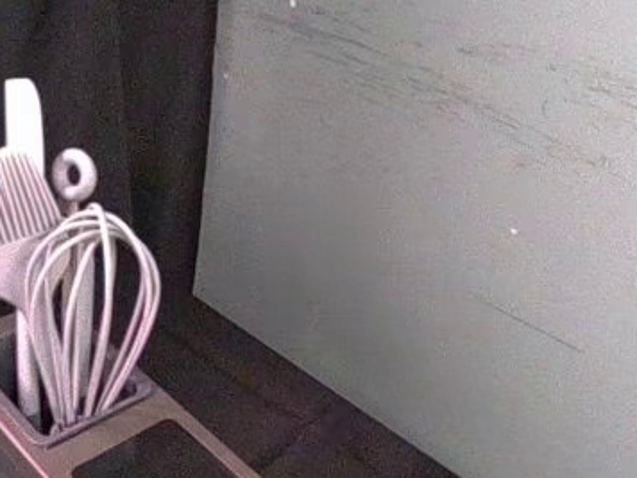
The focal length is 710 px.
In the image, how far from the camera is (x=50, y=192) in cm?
26.2

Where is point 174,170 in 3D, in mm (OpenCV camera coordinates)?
(-191, -89, 924)

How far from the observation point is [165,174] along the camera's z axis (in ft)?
3.04

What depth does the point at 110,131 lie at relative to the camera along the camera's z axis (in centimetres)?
89.2

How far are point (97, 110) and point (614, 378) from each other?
0.66m

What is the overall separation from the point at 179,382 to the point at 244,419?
0.06m

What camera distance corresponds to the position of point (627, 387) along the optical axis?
2.348 ft

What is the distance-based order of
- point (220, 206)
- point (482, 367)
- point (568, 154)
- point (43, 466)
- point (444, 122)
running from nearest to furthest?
point (43, 466) → point (568, 154) → point (444, 122) → point (482, 367) → point (220, 206)

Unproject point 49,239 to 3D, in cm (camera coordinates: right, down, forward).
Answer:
(-9.1, 0.0, 23.2)

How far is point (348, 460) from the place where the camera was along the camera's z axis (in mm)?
485

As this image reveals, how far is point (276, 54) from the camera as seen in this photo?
2.741 ft

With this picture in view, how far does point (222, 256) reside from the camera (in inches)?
39.61

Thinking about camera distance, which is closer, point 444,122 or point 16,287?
point 16,287

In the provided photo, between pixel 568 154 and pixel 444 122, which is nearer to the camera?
pixel 568 154

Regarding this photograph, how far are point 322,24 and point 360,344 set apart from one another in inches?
15.49

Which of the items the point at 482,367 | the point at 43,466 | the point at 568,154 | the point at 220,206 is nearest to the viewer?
the point at 43,466

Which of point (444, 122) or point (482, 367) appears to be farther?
point (482, 367)

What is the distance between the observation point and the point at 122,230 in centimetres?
23.1

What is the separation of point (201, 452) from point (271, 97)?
65.5 cm

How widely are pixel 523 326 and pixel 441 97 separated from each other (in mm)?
255

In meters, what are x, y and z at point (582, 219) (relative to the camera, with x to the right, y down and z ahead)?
(0.248, -0.018, 0.688)

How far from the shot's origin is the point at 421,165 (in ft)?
2.53

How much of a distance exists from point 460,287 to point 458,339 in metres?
0.07
